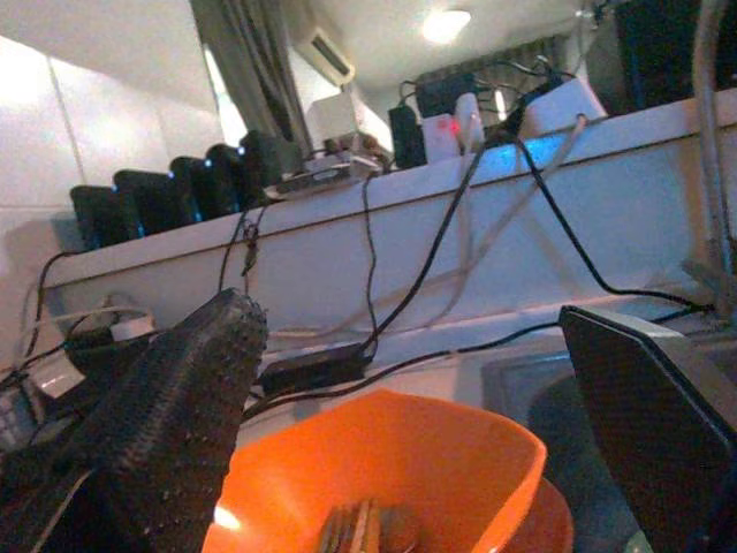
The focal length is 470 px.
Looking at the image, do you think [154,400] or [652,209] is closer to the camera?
[154,400]

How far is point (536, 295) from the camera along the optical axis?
0.56 metres

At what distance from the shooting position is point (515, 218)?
543 mm

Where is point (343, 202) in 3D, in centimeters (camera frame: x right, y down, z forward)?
(-2.8, -9.2, 57.4)

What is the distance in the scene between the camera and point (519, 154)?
1.699ft

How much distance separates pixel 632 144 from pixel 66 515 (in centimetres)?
56.9

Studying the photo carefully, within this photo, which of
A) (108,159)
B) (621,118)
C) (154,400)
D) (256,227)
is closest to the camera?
(154,400)

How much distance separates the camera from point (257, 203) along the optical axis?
1.990ft

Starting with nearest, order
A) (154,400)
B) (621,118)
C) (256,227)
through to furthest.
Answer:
(154,400) → (621,118) → (256,227)

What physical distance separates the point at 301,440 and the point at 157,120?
976 millimetres

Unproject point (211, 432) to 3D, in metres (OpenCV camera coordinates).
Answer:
(-0.025, 0.025, 0.076)

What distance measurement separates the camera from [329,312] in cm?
61.4

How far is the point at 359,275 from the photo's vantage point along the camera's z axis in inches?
23.38

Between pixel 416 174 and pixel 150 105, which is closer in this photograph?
pixel 416 174

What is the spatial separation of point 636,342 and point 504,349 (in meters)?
0.50

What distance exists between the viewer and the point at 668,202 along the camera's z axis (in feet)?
1.64

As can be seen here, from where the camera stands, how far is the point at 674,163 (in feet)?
1.62

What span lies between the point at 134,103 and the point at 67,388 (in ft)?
2.24

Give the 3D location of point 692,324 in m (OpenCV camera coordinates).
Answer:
(0.347, 0.050, 0.490)

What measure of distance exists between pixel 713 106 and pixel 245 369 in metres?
0.53

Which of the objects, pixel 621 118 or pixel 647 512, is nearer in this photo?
pixel 647 512

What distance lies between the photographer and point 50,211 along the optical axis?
75.9 cm

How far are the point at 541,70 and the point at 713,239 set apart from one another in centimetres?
25.2
